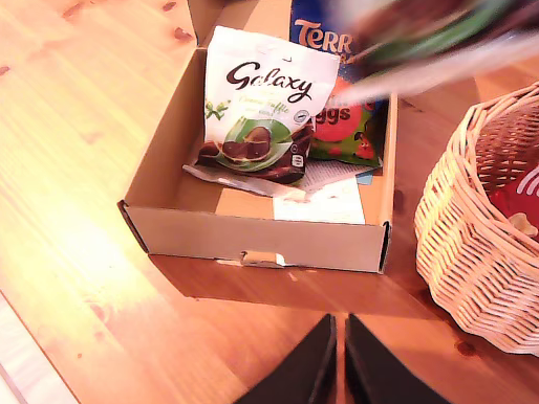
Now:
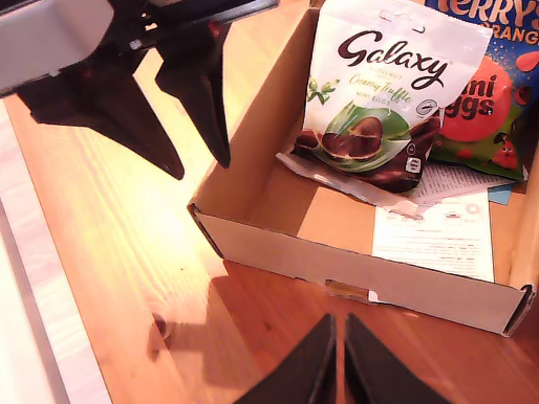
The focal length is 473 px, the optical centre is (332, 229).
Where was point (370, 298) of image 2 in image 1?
[278, 262]
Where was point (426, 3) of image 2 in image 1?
[290, 40]
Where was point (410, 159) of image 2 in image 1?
[294, 156]
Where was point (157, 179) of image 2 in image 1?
[74, 199]
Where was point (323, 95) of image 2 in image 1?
[219, 113]
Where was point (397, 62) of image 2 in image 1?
[275, 84]
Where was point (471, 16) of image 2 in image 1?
[324, 48]
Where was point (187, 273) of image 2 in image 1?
[115, 269]
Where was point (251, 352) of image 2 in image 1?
[184, 319]
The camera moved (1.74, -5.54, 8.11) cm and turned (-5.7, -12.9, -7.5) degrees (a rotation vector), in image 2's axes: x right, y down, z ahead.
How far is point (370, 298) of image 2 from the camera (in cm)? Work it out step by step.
In image 1: (278, 262)
Lens distortion: small
With the camera's turn undone = (278, 262) rotated by (5.7, 12.9, 7.5) degrees = (384, 214)
Shift in y = 214 - 298 = -84 px
Pixels from centre = 214 - 229 = -15 px
Depth = (focal length * move down - pixels from centre * move ahead) / shift = (473 * (-5.54) - (-15) * 8.11) / (-84) = (-2620.42 - (-121.65)) / (-84) = -2498.77 / (-84) = 29.7 cm
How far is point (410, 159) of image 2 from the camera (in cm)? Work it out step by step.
In image 1: (294, 156)
Lens distortion: small
With the camera's turn undone = (294, 156) rotated by (5.7, 12.9, 7.5) degrees = (415, 108)
Shift in y = 108 - 159 = -51 px
Pixels from centre = 108 - 229 = -121 px
Depth = (focal length * move down - pixels from centre * move ahead) / shift = (473 * (-5.54) - (-121) * 8.11) / (-51) = (-2620.42 - (-981.31)) / (-51) = -1639.11 / (-51) = 32.1 cm
